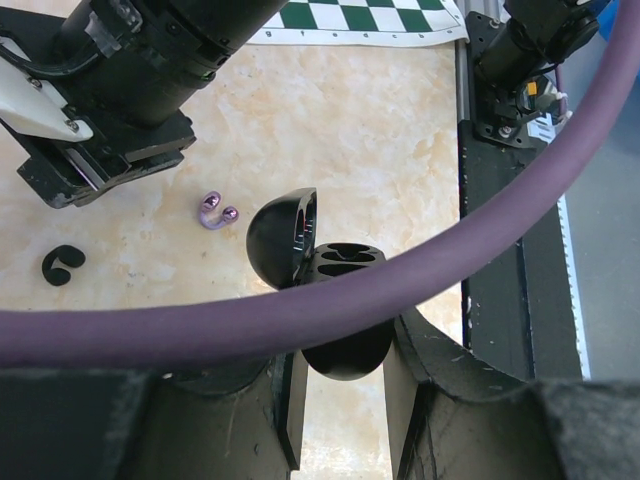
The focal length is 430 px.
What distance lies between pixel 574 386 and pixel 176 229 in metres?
0.32

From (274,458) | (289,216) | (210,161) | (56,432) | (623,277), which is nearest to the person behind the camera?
(56,432)

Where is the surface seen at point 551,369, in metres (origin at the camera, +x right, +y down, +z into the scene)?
(0.205, 0.115, 0.370)

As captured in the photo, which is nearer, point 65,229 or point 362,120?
point 65,229

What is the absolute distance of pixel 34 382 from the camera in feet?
0.12

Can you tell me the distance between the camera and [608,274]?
0.44m

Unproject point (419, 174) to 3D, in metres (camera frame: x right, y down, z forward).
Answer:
(0.097, -0.064, 0.418)

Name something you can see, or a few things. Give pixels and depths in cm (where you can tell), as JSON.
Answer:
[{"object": "purple cable", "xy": [333, 301]}, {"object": "purple earbud", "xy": [206, 208], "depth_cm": 33.0}, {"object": "black round charging case", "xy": [350, 352], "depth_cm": 9.8}]

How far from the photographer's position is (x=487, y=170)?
0.44 metres

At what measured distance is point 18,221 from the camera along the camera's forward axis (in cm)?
29.8

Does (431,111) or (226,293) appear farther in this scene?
(431,111)

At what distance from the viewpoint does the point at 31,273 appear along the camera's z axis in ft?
0.94

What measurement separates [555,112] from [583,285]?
0.744 feet

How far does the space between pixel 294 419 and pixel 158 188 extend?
278 mm

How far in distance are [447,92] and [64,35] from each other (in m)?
0.39

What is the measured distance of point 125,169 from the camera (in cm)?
19.2

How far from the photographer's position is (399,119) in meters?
0.44

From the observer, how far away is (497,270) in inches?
15.67
